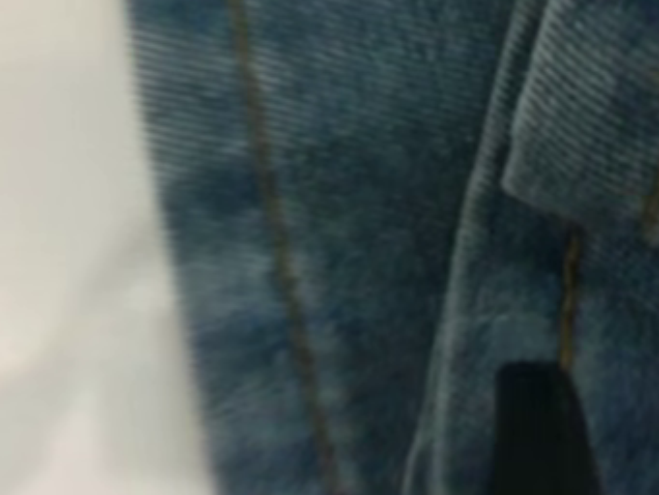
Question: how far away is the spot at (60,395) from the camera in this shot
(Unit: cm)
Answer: About 13.9 cm.

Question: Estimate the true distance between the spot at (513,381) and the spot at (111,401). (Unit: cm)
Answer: About 4.7 cm.

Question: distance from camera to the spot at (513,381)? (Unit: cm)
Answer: About 12.0 cm.

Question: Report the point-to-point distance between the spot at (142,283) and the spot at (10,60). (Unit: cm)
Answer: About 2.9 cm.

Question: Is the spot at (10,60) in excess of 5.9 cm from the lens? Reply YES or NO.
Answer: YES.

